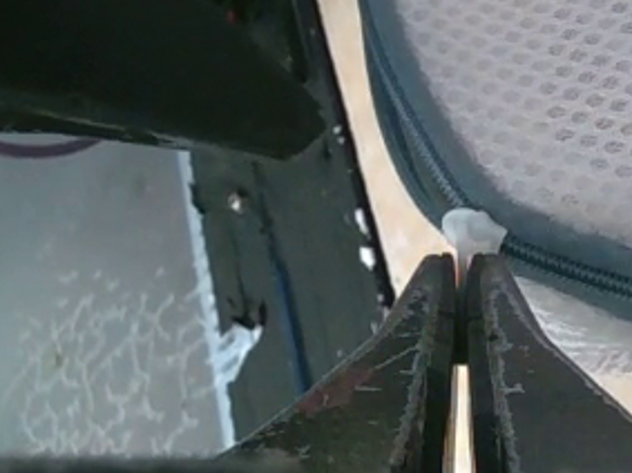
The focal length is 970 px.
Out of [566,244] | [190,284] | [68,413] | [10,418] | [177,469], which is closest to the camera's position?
[177,469]

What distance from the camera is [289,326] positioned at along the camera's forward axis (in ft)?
1.469

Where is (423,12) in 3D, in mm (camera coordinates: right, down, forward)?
(19, -39, 166)

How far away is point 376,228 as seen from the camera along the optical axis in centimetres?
41.2

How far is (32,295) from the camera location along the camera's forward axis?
701mm

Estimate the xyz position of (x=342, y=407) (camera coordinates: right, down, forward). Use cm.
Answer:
(0.3, 1.5, 9.0)

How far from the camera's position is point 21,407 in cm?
68.9

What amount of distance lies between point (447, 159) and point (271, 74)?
3.8 centimetres

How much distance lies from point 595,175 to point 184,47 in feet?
0.243

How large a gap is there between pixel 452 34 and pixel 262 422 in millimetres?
318

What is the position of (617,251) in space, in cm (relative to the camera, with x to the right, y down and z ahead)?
(4.6, 0.2, 14.4)

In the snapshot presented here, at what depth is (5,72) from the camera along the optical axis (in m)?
0.158

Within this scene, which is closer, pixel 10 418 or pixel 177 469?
pixel 177 469

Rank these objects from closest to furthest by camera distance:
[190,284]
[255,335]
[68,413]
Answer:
[255,335]
[190,284]
[68,413]

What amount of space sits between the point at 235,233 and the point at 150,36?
0.321 m

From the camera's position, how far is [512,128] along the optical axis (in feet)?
0.504

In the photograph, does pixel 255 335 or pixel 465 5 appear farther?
pixel 255 335

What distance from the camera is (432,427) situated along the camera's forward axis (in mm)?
88

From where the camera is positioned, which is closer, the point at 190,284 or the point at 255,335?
the point at 255,335

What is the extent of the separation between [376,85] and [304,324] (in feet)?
0.919

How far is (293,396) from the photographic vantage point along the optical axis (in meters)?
0.438

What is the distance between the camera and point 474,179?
0.153m

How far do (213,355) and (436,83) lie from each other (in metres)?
0.351
